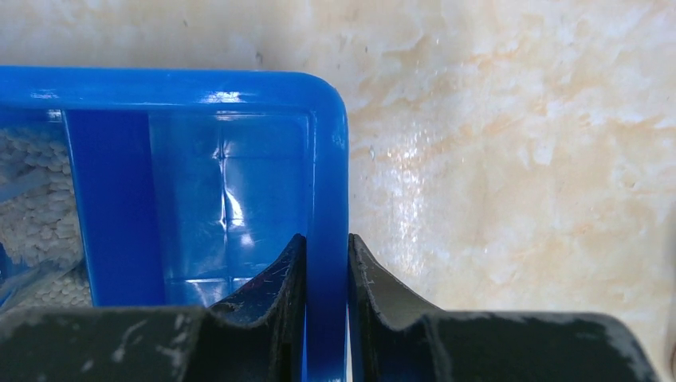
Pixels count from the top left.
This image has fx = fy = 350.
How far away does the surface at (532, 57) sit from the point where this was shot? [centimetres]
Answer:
19.9 centimetres
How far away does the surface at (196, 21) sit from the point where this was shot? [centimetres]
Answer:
19.0 centimetres
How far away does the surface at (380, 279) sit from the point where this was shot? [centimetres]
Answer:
9.4 centimetres
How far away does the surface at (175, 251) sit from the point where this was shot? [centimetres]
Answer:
18.9 centimetres
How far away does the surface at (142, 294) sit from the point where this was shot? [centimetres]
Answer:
17.0 centimetres
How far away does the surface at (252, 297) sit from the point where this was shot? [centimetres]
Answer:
8.1 centimetres
